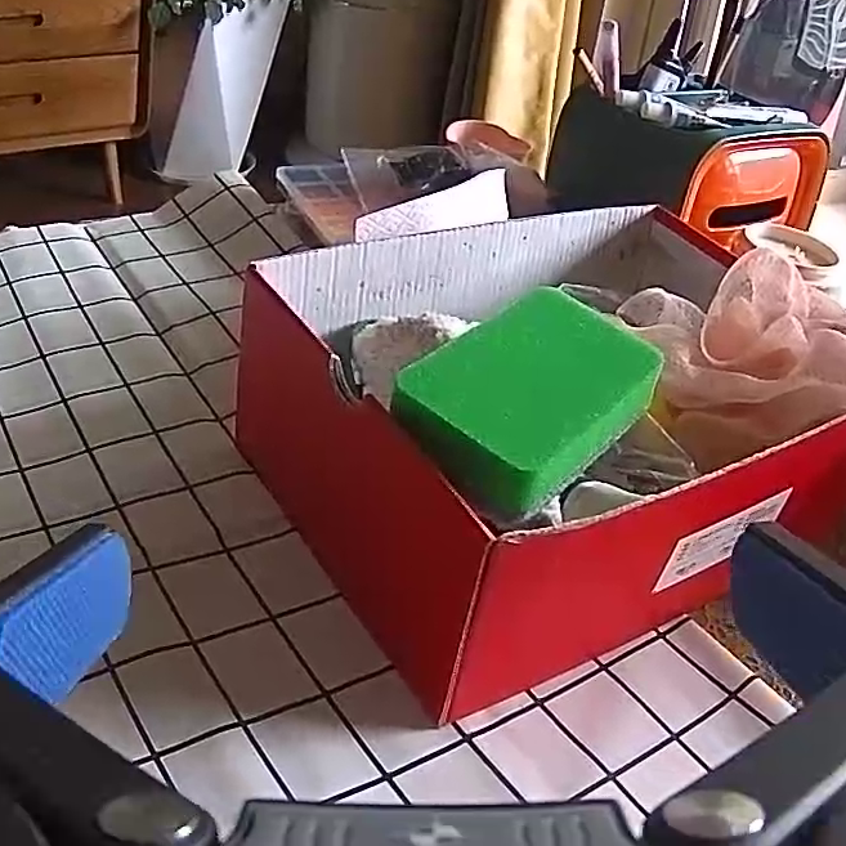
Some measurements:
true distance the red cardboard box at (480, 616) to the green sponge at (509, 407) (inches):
3.0
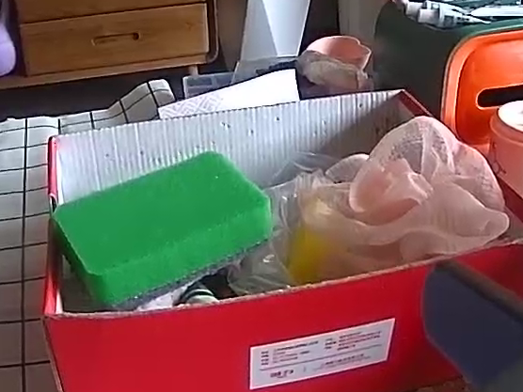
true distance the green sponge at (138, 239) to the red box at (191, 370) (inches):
2.8
